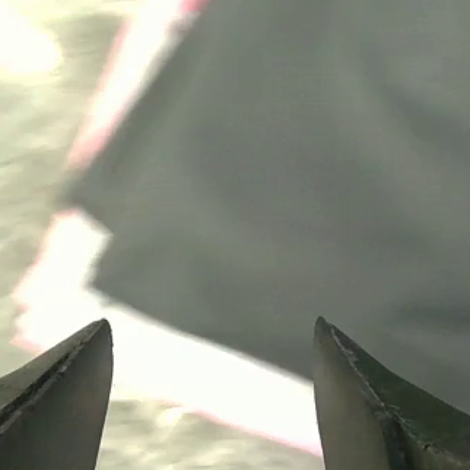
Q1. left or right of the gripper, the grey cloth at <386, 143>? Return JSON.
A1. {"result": "right"}

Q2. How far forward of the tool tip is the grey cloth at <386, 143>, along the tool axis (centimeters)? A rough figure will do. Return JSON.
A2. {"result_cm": 11}

